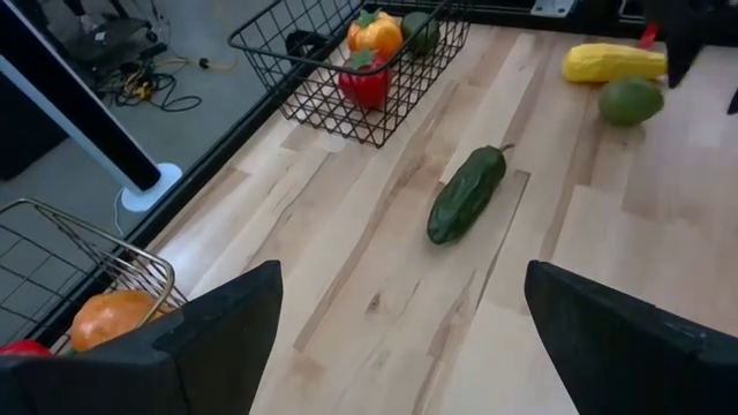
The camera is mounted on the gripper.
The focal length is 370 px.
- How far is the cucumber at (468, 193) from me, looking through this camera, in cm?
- Approx. 36 cm.
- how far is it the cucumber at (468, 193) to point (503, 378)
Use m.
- Approx. 0.16 m.
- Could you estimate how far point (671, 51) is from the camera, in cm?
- Approx. 35 cm.
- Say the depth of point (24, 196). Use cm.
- Approx. 201 cm.
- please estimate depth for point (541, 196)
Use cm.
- Approx. 38 cm.
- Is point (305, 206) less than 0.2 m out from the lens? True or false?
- False.
